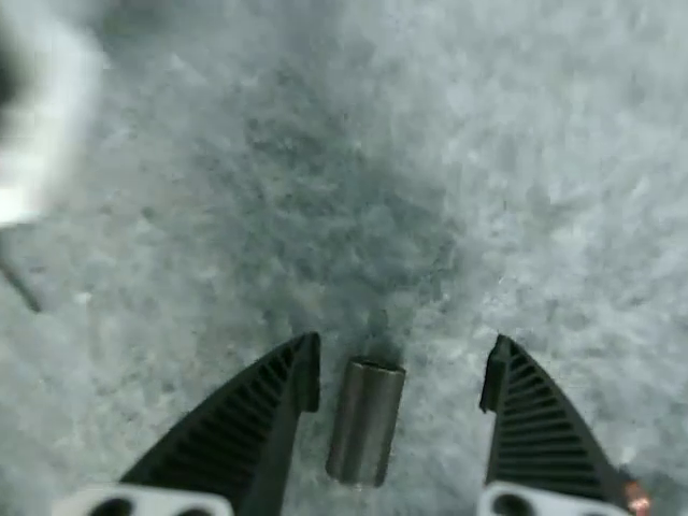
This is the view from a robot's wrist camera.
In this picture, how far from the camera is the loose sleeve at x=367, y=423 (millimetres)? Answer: Roughly 139 mm
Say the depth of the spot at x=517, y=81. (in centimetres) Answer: Roughly 15.5 cm
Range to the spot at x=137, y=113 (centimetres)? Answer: Roughly 17.6 cm
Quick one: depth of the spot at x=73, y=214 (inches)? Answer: Roughly 6.9 in
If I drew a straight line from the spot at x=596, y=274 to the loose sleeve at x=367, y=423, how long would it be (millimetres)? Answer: Roughly 81 mm
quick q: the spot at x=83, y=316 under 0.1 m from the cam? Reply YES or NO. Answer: NO
